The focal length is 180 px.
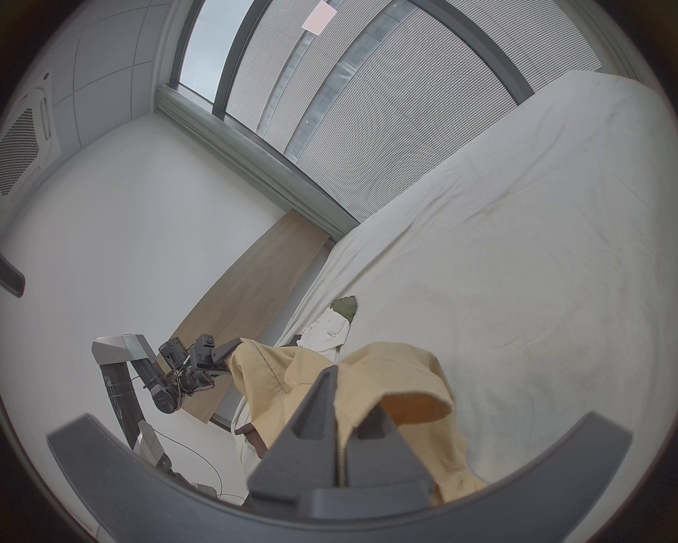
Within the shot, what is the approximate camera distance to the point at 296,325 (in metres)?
0.88

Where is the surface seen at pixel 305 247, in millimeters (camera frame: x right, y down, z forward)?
(-243, -186, 1346)

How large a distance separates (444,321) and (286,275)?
1.05m

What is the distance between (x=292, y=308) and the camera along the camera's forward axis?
1.15 meters

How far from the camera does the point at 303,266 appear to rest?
1275mm

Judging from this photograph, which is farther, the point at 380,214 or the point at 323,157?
the point at 323,157

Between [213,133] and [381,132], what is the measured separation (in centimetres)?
129.9

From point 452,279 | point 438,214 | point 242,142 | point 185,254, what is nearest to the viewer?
point 452,279

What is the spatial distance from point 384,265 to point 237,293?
0.84 meters

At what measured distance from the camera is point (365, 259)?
73.4 cm

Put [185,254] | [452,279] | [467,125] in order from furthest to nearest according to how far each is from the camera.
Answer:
1. [185,254]
2. [467,125]
3. [452,279]

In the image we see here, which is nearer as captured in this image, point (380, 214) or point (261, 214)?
point (380, 214)

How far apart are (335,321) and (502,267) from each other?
1.346ft

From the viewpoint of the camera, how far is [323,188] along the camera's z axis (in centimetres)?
135.7

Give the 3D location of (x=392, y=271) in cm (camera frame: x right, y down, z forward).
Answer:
(15.4, -0.2, 50.3)

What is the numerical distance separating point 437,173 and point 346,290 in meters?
0.68

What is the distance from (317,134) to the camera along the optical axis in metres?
1.07

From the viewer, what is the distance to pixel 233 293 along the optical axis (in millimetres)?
961

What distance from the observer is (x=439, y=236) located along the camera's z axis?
16.58 inches

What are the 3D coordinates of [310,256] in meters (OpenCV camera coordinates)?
(-0.203, -0.113, 1.333)

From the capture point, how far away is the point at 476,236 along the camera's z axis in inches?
12.25

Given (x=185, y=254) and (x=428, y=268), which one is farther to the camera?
(x=185, y=254)

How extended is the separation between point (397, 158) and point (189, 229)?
1415 mm
